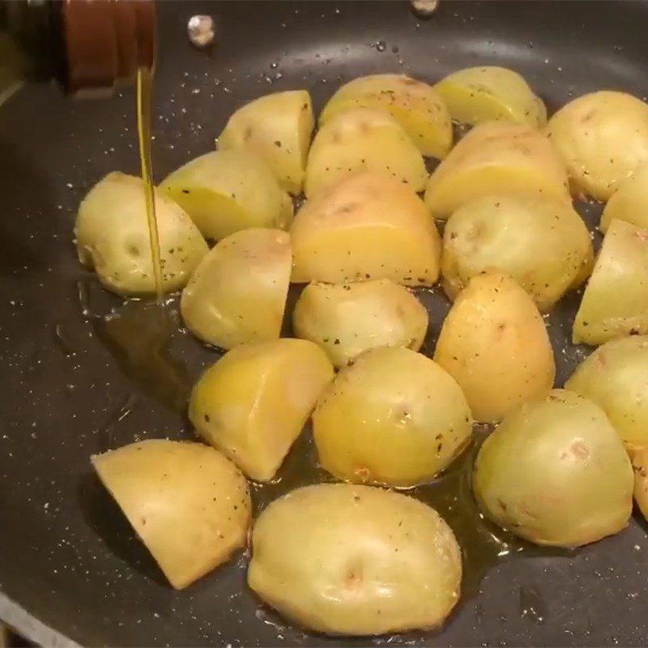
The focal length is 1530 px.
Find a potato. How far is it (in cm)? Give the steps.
Position in the image: (355, 560)
Opposite edges: (253, 547), (460, 576)
Span in pixels = √((460 - 253)² + (576 - 547)²) = 209 px
True span ≈ 5.5 cm
Depth = focal length · true span / span in pixels = 1530 · 5.5 / 209 = 40.3 cm
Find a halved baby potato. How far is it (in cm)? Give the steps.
Position in the image: (179, 504)
Opposite edges: (117, 449), (231, 552)
Span in pixels = √((231 - 117)² + (552 - 449)²) = 154 px
True span ≈ 4.2 cm
Depth = focal length · true span / span in pixels = 1530 · 4.2 / 154 = 41.7 cm
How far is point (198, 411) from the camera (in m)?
0.439
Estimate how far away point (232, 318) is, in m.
0.460
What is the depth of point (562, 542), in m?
0.423
